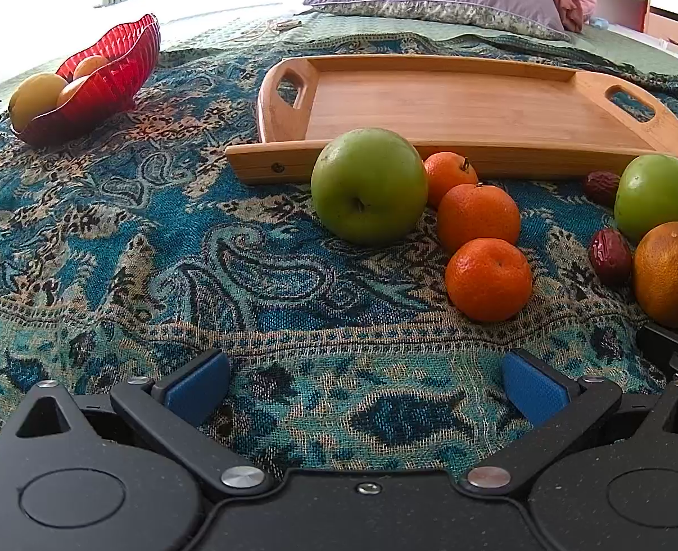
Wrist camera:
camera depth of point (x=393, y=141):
187 millimeters
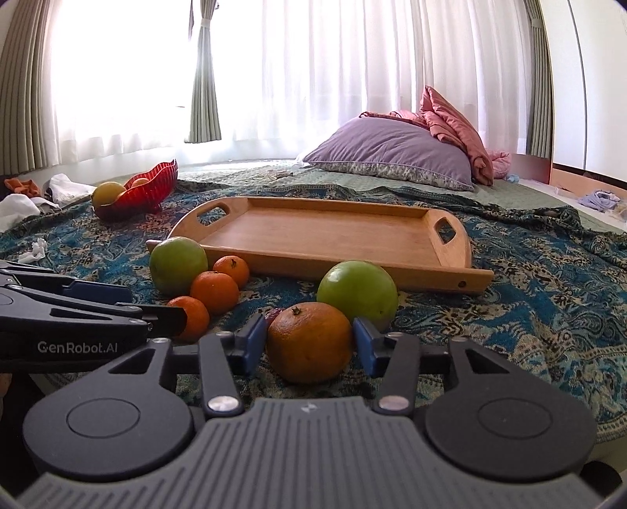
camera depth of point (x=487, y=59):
1269 millimeters
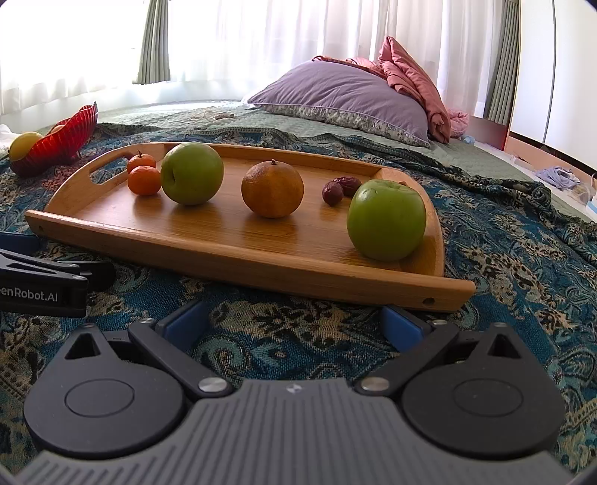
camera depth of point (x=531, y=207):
352 millimeters
